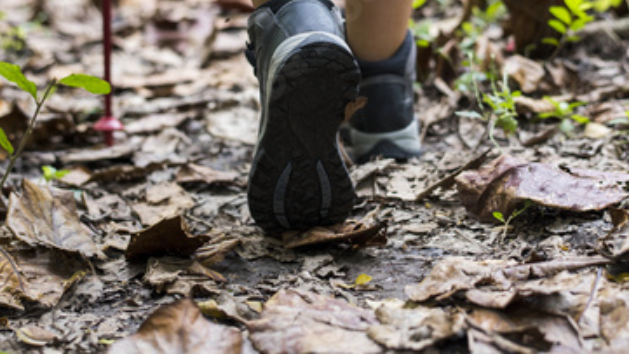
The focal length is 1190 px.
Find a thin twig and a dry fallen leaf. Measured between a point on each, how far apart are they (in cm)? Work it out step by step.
Thin twig: pixel (453, 177), depth: about 131.6 cm
Dry fallen leaf: pixel (534, 189), depth: about 121.7 cm
Gap in the image plane: about 7.1 cm
Depth gap = 131.6 - 121.7 = 9.9 cm
Straight-line distance = sqrt(gap in the image plane^2 + depth gap^2) = sqrt(7.1^2 + 9.9^2) = 12.2 cm
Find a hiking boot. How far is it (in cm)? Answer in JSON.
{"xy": [300, 115], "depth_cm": 117.3}
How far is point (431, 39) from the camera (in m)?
1.744
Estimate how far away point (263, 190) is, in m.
1.206
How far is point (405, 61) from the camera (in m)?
1.453
